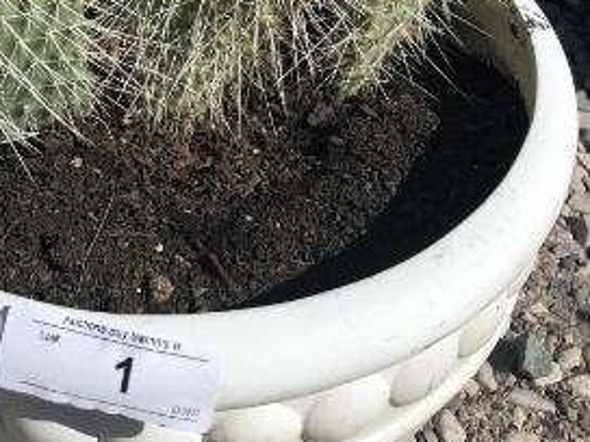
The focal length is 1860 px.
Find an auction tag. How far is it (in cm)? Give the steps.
Position in the image: (109, 369)
Edges: (1, 343), (215, 395)
Size in the image = sqrt((215 - 1)^2 + (395 - 343)^2) = 220 px
Actual size ≈ 9.5 cm
Distance from the camera = focal length * actual size / size in the image = 1860 * 9.5 / 220 = 80.3 cm
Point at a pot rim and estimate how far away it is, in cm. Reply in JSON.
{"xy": [254, 332], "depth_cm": 80.9}
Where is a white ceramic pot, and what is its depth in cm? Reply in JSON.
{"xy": [270, 375], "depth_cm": 80.1}
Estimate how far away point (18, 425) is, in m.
0.828
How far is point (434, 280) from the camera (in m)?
0.836
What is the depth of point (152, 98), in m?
0.984
